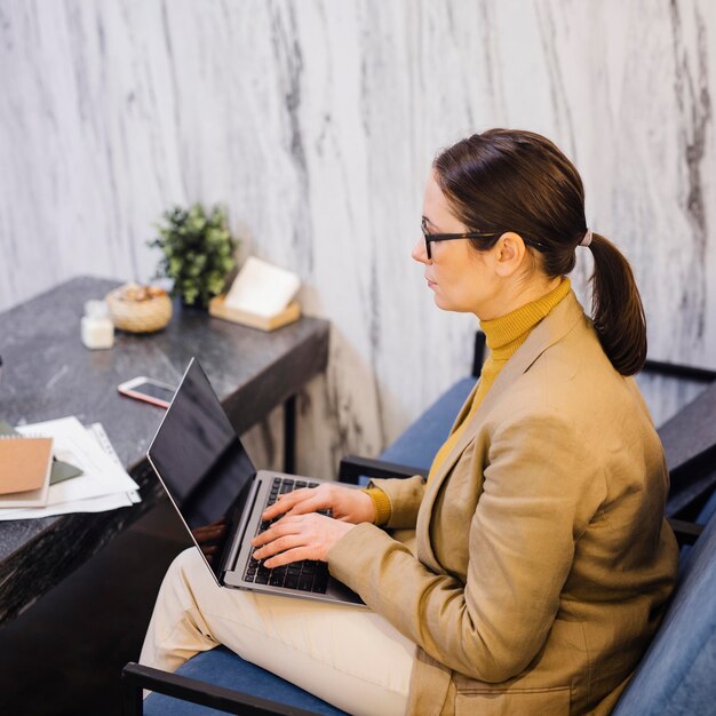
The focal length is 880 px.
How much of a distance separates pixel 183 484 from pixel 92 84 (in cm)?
151

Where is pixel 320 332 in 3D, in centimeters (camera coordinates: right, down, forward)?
(-10, -7, 235)

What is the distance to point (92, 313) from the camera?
2.13 m

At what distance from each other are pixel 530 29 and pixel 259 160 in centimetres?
77

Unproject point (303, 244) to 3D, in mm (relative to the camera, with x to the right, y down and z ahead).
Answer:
(-145, -303, 2334)

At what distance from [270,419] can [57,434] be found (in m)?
0.95

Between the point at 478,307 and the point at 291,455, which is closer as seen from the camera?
the point at 478,307

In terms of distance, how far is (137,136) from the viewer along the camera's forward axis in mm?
2418

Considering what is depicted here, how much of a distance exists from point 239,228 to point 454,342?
0.67 metres

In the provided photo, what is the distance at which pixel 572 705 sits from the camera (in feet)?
3.73

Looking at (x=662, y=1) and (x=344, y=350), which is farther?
(x=344, y=350)

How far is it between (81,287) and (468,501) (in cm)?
169

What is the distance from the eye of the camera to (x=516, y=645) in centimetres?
106

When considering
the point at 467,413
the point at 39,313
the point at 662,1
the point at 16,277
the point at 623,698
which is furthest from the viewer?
the point at 16,277

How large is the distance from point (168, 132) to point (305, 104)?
1.39ft

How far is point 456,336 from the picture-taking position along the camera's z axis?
226 centimetres

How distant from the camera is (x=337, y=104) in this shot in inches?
85.0

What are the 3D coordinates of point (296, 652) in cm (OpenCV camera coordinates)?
(-9, 42, 125)

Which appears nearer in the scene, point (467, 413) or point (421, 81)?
point (467, 413)

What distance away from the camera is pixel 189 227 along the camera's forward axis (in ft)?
7.48

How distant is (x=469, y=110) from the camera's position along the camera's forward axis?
6.70 feet

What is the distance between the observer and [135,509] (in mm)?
1637

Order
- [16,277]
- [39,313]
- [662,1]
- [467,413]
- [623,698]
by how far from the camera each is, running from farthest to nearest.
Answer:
1. [16,277]
2. [39,313]
3. [662,1]
4. [467,413]
5. [623,698]
